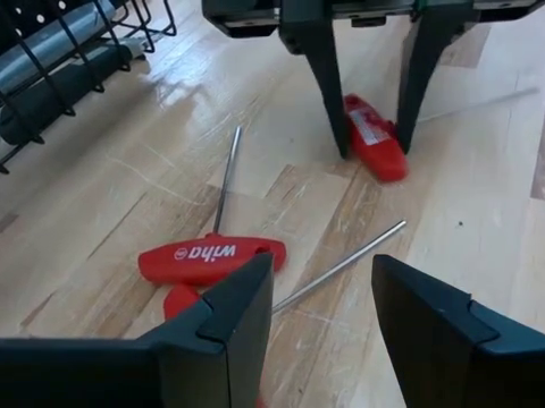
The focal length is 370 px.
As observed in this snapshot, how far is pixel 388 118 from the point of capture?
242 millimetres

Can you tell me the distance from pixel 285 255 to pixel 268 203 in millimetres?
43

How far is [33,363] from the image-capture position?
0.036 meters

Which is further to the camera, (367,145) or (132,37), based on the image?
(132,37)

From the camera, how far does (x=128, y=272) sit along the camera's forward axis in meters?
0.210

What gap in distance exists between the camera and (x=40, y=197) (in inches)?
10.74

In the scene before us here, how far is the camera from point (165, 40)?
40.1 centimetres

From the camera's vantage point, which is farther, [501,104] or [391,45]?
[391,45]

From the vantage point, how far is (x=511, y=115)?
0.717ft

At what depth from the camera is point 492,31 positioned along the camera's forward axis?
279 mm

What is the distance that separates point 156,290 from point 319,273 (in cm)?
8.8

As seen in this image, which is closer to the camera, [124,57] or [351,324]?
[351,324]

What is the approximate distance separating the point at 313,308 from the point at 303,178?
8.5 cm

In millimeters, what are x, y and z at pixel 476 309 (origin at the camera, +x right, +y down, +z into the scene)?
(38, 20, 67)

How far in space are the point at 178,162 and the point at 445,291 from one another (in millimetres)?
219

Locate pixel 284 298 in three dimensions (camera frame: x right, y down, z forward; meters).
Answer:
(0.006, 0.046, 0.178)

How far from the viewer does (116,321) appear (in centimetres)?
19.2

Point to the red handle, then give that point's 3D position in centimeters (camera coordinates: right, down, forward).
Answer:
(374, 138), at (6.0, -3.8, 21.3)
